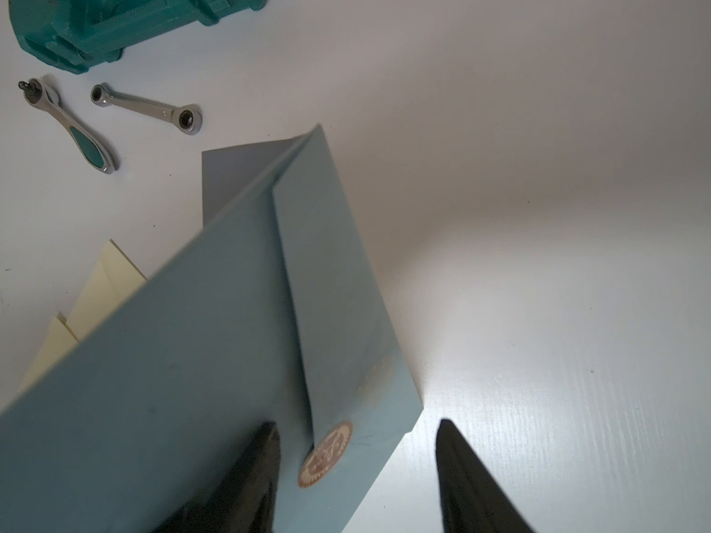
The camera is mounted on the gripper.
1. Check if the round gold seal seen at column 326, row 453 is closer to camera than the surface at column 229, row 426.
no
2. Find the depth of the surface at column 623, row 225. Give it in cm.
20.2
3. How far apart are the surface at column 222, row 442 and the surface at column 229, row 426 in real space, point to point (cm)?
0.4
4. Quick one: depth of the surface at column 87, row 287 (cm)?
33.8
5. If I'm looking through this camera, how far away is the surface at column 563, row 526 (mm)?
210
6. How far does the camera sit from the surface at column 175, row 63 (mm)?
300
